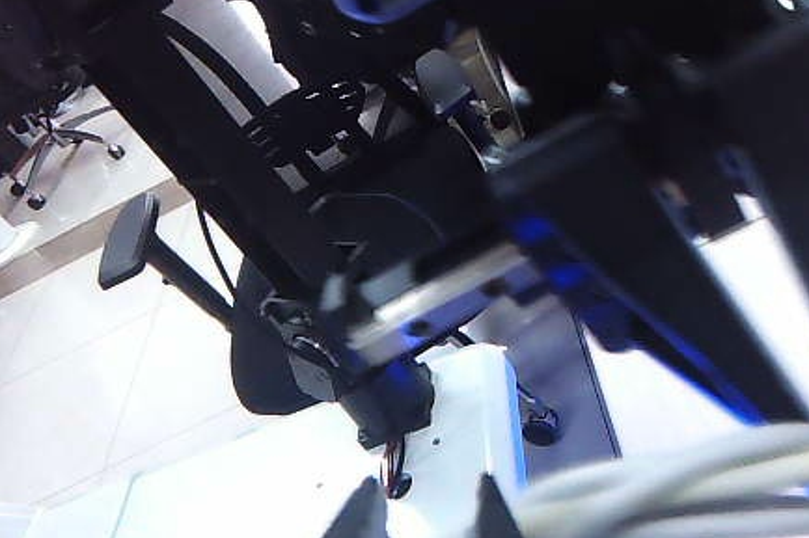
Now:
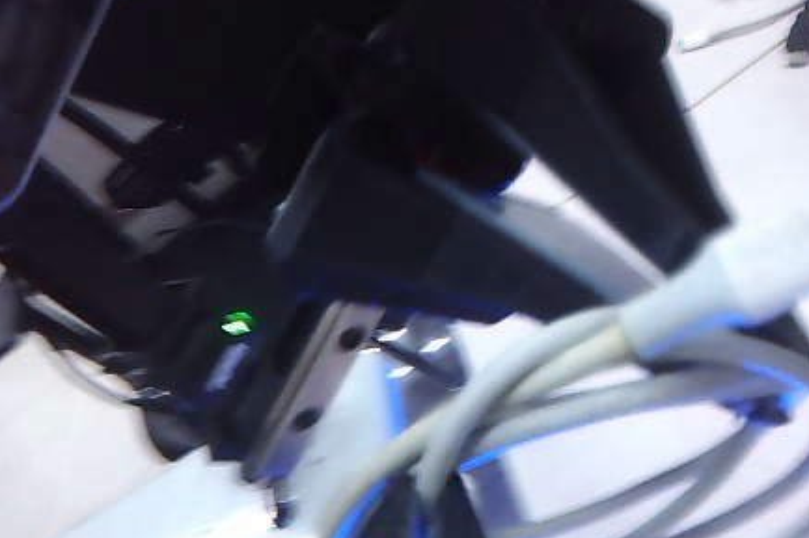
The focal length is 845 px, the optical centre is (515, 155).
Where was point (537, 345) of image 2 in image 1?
moved
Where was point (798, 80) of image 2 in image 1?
out of view
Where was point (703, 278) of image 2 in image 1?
moved
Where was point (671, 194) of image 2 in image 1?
moved
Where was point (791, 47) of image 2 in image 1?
out of view
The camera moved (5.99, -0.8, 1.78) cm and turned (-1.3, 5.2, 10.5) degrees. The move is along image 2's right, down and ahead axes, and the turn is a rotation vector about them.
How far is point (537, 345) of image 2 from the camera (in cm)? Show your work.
Same point in image 1: it moved, so can't triangulate
Depth ≈ 10.5 cm
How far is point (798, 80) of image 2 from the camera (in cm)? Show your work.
Same point in image 1: out of view, so can't triangulate
Depth ≈ 57.2 cm
